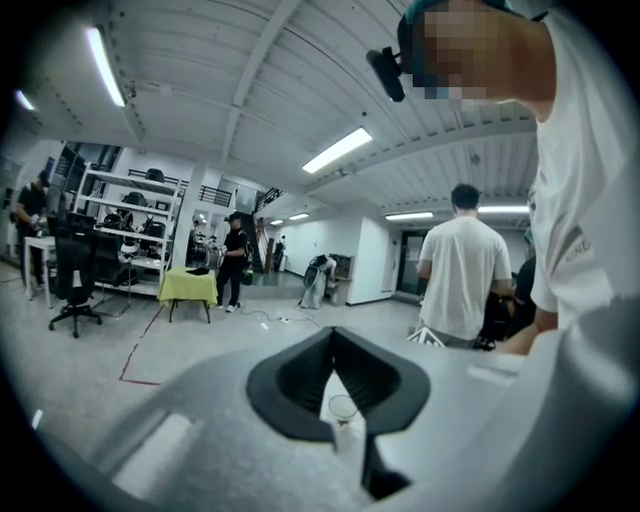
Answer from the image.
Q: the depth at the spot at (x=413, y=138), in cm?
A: around 156.3 centimetres
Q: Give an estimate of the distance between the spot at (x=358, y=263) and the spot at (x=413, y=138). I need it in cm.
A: around 291.4 centimetres
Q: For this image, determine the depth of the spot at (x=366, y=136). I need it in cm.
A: around 135.4 centimetres
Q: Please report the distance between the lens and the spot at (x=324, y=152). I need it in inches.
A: around 70.1 inches
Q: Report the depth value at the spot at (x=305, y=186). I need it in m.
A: around 3.709 metres
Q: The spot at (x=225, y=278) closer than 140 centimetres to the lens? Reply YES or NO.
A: NO
